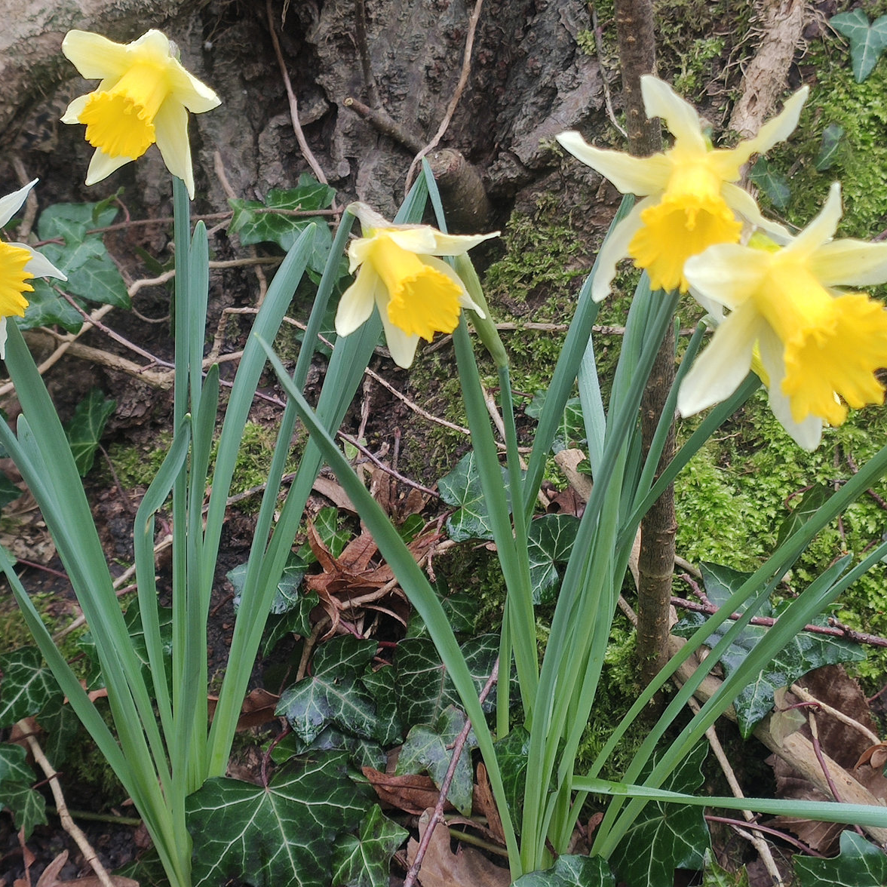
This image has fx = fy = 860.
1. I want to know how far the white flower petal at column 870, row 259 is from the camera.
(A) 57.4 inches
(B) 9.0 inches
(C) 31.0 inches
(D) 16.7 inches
B
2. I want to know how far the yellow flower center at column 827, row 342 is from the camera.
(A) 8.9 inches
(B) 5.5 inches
A
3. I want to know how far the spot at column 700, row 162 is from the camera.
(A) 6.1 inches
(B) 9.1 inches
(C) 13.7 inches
B
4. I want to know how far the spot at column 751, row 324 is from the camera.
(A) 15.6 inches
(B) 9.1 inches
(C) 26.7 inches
B
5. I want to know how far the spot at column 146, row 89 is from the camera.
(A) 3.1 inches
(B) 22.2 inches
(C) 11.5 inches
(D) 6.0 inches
C
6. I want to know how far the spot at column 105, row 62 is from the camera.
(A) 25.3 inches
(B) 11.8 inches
B
